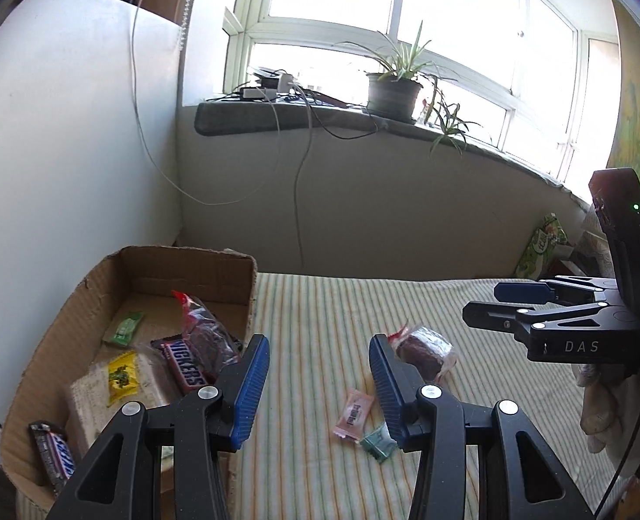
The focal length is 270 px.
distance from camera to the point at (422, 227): 70.0 cm
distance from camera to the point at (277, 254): 69.0 cm
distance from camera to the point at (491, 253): 80.3 cm
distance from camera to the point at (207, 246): 66.4 cm
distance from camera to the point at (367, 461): 15.5 cm
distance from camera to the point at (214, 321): 18.0 cm
